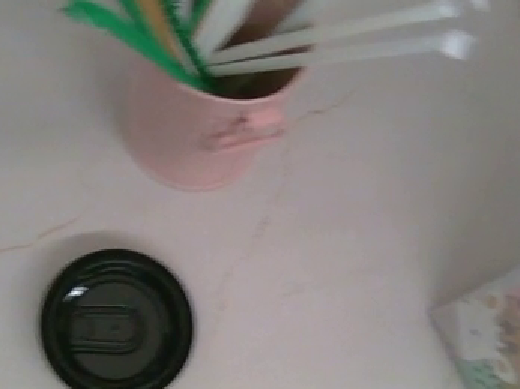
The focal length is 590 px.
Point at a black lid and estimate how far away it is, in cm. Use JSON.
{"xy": [114, 319], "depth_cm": 35.1}
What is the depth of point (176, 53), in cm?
30.1
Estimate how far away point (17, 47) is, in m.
0.389
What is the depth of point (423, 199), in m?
0.433
